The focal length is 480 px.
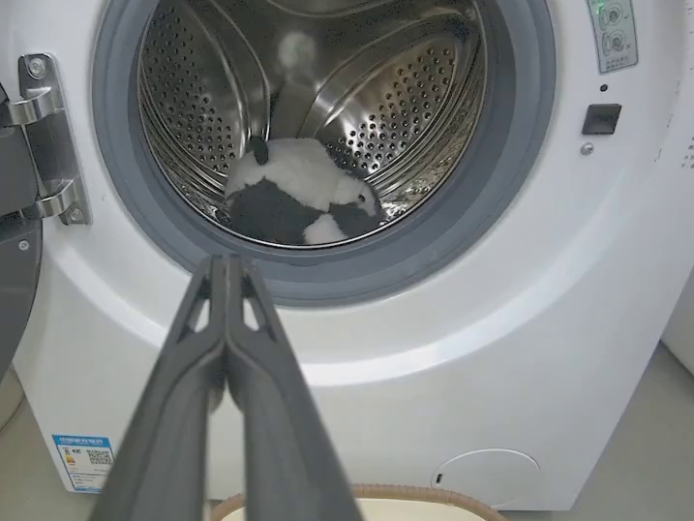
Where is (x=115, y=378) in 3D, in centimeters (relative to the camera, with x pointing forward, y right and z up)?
(44.9, -23.4, -12.3)

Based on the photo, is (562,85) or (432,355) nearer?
(562,85)

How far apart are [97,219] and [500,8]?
346 mm

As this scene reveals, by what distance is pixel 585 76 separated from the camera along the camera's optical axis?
36.5 centimetres

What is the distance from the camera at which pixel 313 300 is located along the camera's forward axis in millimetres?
446

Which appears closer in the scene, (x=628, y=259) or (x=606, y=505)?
(x=628, y=259)

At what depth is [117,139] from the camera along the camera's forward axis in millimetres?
343

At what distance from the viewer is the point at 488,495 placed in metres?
0.59

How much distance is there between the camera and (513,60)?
353 millimetres

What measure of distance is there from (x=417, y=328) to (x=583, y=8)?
28.0cm

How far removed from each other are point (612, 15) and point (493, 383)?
0.32 m

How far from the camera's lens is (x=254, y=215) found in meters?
0.60

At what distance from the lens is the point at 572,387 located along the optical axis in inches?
19.69

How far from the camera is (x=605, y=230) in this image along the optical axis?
1.373 ft

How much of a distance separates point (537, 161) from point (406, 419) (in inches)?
10.82

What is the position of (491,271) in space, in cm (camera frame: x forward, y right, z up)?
(44.6, 12.0, -0.9)

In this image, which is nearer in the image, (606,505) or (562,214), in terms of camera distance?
(562,214)
